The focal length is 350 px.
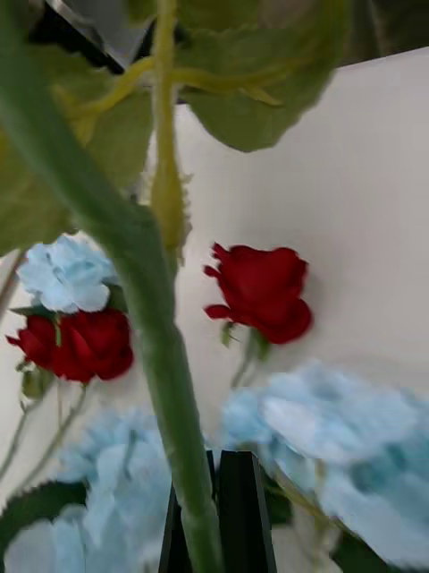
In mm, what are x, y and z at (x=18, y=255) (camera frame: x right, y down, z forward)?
(-384, -64, 700)

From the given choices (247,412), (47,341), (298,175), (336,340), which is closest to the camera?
(247,412)

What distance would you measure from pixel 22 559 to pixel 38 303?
0.313m

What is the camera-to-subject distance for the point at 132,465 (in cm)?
24.3

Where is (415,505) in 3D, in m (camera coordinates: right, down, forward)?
(0.094, 0.099, 0.159)

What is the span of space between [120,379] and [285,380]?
0.816ft

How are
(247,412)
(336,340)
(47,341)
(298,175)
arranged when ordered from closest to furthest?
(247,412) → (336,340) → (298,175) → (47,341)

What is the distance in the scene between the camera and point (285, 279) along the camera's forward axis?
0.859 feet

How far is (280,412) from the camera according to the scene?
0.591 ft

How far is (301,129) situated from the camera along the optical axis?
357mm

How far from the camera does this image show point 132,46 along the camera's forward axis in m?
2.512

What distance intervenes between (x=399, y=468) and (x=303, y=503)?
0.068 metres

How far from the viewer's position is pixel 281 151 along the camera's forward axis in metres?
0.363

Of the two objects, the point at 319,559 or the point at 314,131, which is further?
the point at 314,131

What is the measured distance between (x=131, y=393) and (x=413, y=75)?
40.4 centimetres

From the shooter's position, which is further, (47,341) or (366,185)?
(47,341)

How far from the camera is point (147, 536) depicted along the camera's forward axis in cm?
21.2

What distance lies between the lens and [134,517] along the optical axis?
0.217 metres

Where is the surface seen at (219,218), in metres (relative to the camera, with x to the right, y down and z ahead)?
(0.010, -0.077, 0.389)

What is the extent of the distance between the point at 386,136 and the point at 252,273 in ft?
0.556

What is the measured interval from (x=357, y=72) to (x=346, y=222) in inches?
6.35

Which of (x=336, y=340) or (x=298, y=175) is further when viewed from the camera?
(x=298, y=175)

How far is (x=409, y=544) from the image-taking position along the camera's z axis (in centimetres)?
15.1
